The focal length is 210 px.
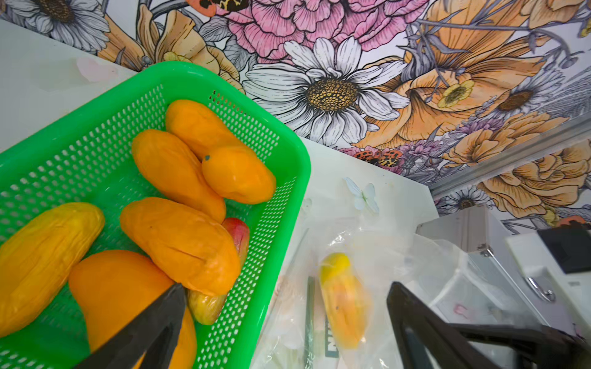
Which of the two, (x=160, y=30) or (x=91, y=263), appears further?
(x=160, y=30)

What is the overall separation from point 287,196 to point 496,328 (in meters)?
0.246

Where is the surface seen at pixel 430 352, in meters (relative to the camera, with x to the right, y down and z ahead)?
(0.048, 0.055, 0.070)

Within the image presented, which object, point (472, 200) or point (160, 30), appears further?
point (472, 200)

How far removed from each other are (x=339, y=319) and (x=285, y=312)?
0.272 ft

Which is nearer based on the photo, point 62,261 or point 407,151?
point 62,261

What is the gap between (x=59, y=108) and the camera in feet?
0.947

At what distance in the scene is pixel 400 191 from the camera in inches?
24.79

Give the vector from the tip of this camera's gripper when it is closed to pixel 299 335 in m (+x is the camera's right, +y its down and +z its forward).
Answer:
(0.016, 0.172, 0.219)

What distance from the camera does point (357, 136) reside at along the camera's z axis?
528 millimetres

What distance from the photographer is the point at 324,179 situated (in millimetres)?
492

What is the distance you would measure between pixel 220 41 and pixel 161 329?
14.51 inches

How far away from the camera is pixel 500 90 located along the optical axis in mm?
424

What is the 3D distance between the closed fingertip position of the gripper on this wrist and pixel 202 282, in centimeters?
14.5

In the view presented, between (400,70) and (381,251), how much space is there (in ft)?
1.168

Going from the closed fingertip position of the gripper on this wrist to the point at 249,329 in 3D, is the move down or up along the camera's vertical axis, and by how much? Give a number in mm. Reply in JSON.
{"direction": "down", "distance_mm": 89}

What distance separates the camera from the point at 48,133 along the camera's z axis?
0.192 meters

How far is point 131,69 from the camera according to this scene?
14.52 inches

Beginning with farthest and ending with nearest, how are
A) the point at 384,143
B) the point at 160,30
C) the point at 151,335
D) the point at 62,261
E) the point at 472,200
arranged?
the point at 472,200, the point at 384,143, the point at 160,30, the point at 62,261, the point at 151,335

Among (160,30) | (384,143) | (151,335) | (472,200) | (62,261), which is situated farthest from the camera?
(472,200)

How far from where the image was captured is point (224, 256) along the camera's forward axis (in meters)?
0.208

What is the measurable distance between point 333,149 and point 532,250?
430 mm

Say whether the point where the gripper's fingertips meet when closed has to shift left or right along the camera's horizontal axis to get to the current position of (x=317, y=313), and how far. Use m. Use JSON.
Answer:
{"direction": "right", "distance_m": 0.046}

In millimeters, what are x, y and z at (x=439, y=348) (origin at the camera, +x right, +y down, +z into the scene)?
(48, 50, 65)

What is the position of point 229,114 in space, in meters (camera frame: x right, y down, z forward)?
(-0.100, -0.101, 0.348)

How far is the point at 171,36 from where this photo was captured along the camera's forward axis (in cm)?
32.4

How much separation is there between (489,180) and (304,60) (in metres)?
0.684
